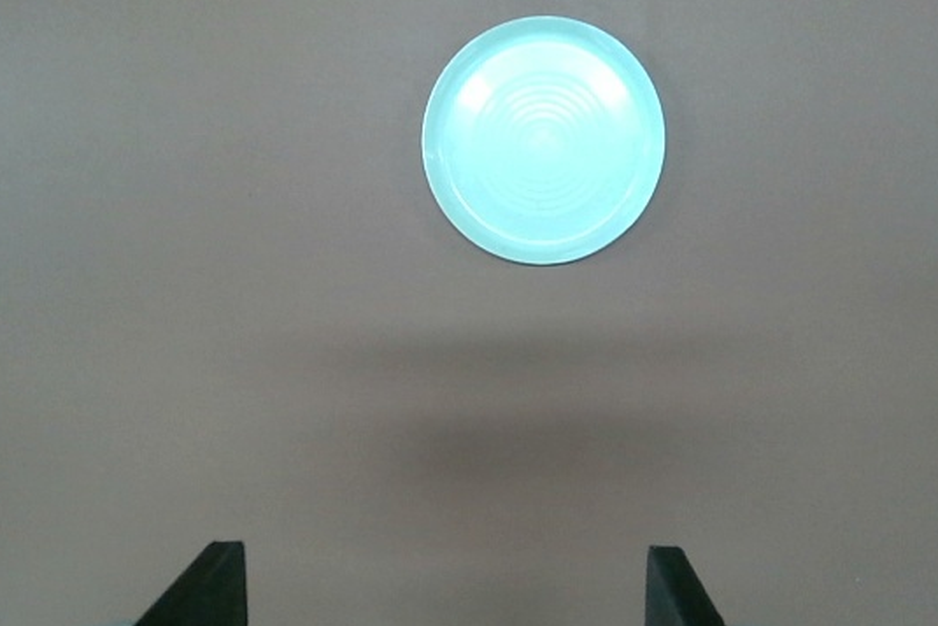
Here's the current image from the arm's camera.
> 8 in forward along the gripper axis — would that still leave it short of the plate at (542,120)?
Yes.
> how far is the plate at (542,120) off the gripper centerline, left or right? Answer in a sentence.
In the left-right direction, the plate at (542,120) is displaced from the claw by 49 mm to the right.
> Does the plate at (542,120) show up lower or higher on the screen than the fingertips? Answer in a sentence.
In the image, the plate at (542,120) appears higher than the fingertips.
